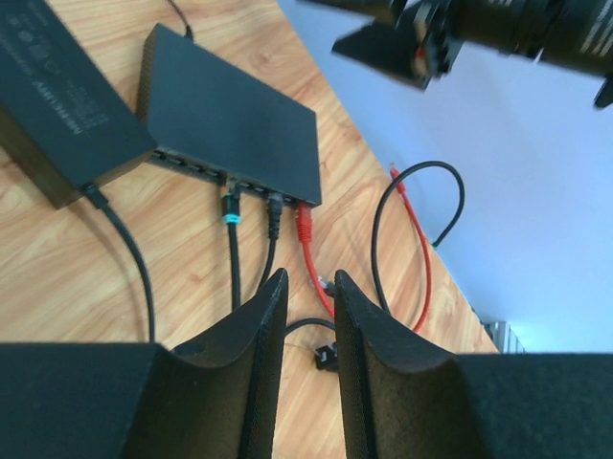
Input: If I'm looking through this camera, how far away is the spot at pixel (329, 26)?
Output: 0.452 m
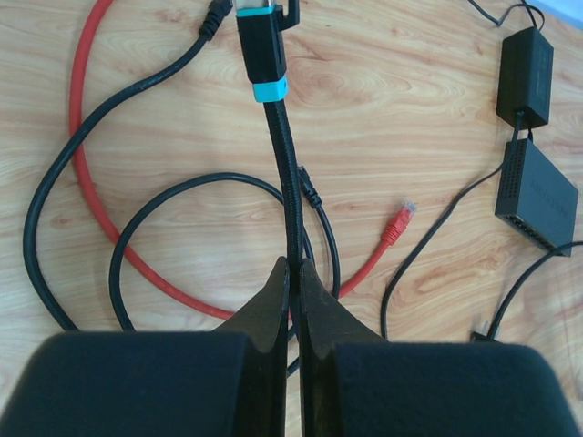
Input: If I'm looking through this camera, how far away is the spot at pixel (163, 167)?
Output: 0.215 m
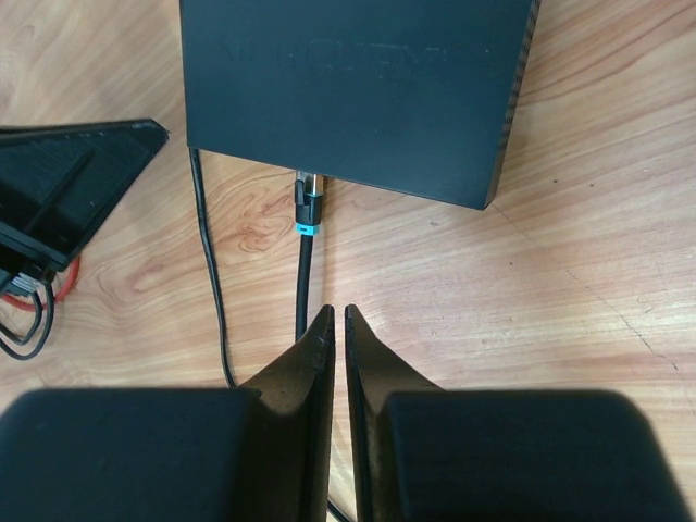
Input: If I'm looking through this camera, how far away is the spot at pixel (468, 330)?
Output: 0.207 m
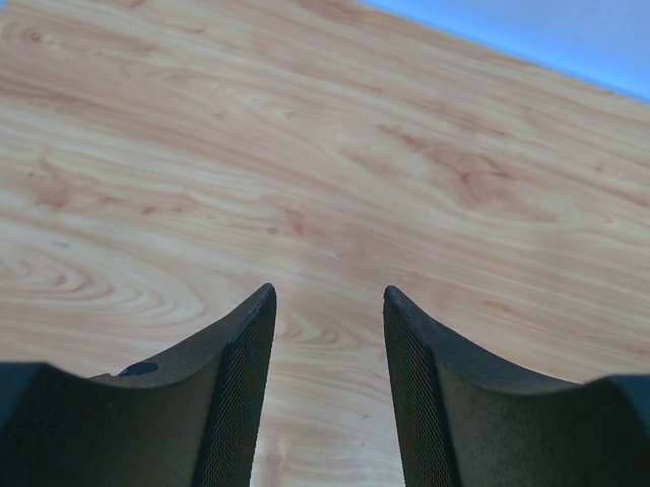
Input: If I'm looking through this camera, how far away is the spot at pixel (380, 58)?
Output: 0.378 m
